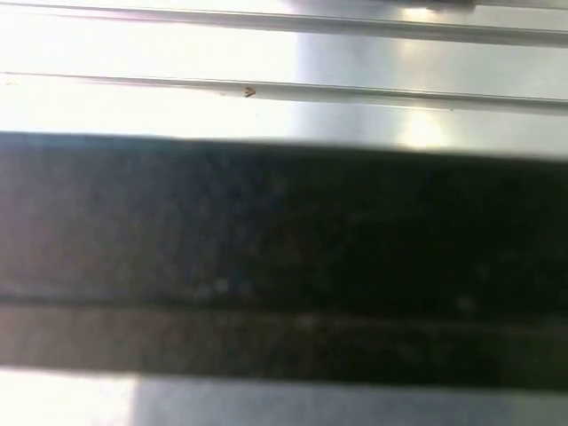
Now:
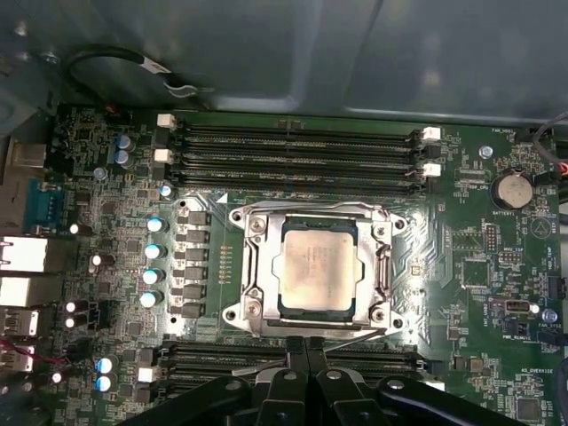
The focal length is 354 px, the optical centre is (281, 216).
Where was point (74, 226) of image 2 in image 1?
out of view
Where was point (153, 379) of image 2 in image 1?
out of view
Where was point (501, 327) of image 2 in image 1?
out of view
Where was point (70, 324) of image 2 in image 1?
out of view
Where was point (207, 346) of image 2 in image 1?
out of view
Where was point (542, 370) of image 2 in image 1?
out of view
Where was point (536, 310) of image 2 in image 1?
out of view
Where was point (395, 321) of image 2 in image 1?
out of view
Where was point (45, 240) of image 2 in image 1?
out of view
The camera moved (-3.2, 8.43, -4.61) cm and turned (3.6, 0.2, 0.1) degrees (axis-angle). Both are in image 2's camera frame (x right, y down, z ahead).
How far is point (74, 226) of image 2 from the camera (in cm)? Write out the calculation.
Same point in image 1: out of view, so can't triangulate
Depth by eye ≈ 18.9 cm
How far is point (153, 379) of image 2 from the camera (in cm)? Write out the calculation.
Same point in image 1: out of view, so can't triangulate
Depth by eye ≈ 17.7 cm
